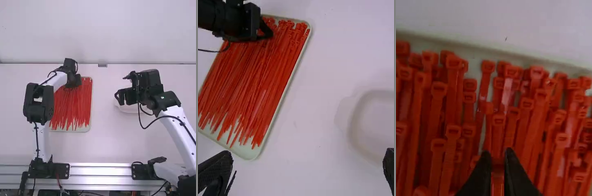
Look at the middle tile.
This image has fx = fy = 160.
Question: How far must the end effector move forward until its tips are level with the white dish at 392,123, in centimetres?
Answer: 18.7

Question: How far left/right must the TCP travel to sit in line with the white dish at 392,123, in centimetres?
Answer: 16.3 right

